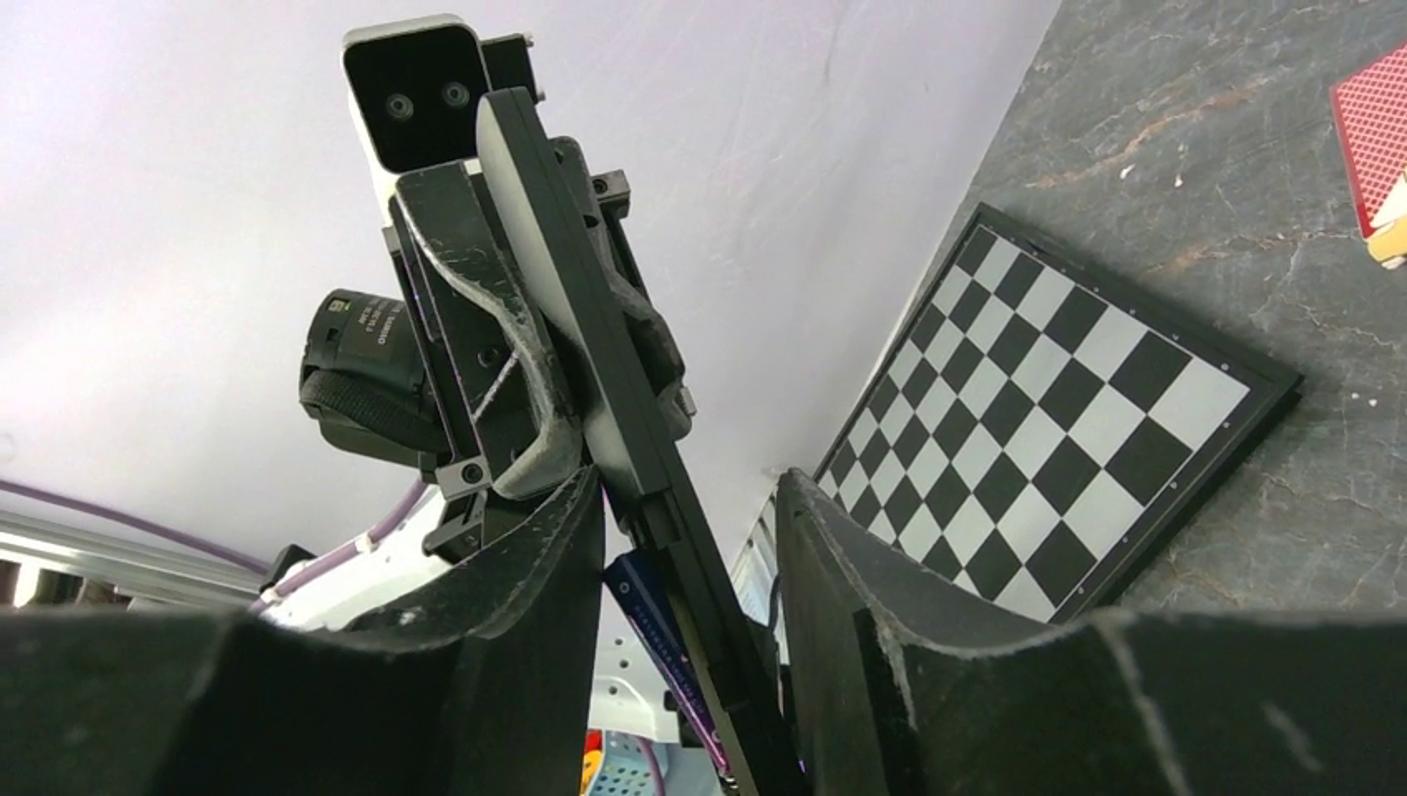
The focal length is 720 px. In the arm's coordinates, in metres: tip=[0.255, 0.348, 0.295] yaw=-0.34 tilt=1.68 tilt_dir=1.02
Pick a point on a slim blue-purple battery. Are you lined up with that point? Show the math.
Slim blue-purple battery: at (662, 627)
Spot straight below the gripper: (692, 480)
Error right in the picture ≈ -0.012 m
Error up in the picture ≈ -0.028 m
Picture right, in the arm's axes = (cos(yaw), sin(yaw)) = (cos(-0.34), sin(-0.34)) = (0.943, -0.333)
Picture up, in the arm's axes = (-sin(yaw), cos(yaw)) = (0.333, 0.943)
Move = error right × picture right + error up × picture up = -0.012 × (0.943, -0.333) + (-0.028) × (0.333, 0.943) = (-0.021, -0.022) m
Target = tip + move = (0.255, 0.348) + (-0.021, -0.022) = (0.234, 0.326) m
Length of the move = √((-0.021)² + (-0.022)²) = 0.030 m
Lined up (within 0.02 m)? 0.030 ≥ 0.02, so no
